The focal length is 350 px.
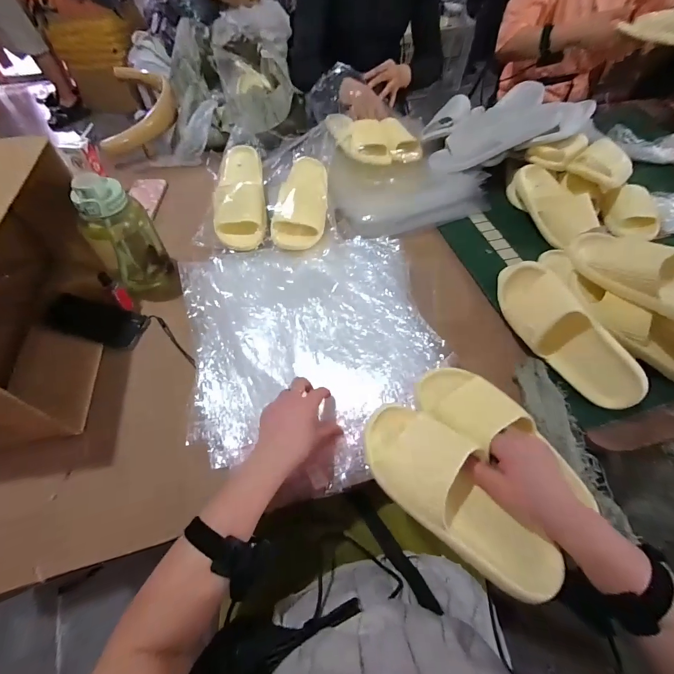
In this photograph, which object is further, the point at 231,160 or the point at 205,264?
the point at 231,160

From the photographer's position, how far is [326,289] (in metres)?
0.65

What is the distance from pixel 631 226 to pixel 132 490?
3.975 feet

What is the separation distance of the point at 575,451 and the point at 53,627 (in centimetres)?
138.0

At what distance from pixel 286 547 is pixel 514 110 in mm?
1065

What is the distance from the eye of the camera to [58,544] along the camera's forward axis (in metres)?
0.52

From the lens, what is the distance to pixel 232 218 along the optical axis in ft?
2.27

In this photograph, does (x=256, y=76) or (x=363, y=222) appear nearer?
(x=363, y=222)

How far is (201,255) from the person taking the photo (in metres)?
0.73

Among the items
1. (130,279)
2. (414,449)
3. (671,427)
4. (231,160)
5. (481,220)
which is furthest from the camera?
(481,220)

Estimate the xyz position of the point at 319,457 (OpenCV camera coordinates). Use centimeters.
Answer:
(-2.6, 17.5, 50.4)

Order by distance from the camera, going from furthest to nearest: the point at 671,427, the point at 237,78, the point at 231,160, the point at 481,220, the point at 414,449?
the point at 237,78 → the point at 481,220 → the point at 231,160 → the point at 671,427 → the point at 414,449

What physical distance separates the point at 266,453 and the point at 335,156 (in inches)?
27.06

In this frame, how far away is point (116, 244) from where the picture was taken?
2.013ft

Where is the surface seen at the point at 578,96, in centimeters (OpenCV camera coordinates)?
(95.8, -95.3, 137.7)

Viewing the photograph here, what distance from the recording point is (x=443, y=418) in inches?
17.15

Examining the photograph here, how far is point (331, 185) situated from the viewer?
803 millimetres

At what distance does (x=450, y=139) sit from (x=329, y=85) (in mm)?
358

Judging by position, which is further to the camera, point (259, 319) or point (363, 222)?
point (363, 222)

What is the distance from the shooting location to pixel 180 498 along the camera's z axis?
0.69 metres

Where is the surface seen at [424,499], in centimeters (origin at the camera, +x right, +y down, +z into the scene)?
(9.4, 17.4, 37.2)

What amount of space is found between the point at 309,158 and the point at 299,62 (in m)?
0.60

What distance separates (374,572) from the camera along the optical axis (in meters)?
0.48
